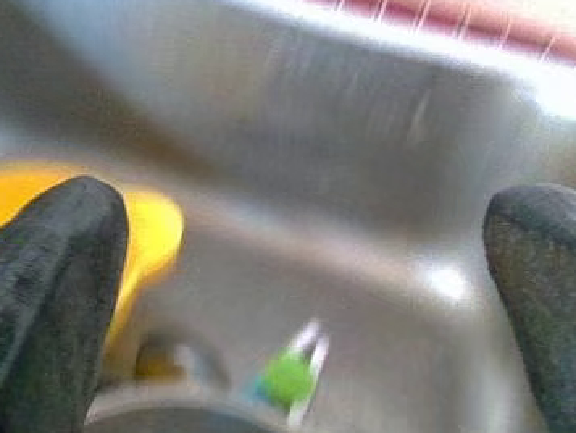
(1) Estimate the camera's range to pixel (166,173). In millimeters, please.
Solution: ~380 millimeters
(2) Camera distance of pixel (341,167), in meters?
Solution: ~0.358 meters
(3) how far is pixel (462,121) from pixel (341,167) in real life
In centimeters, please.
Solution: ~7.2 centimeters
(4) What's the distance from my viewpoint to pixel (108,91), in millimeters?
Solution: ~357 millimeters
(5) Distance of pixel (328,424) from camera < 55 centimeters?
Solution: Yes
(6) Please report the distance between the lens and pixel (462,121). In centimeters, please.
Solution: ~31.6 centimeters
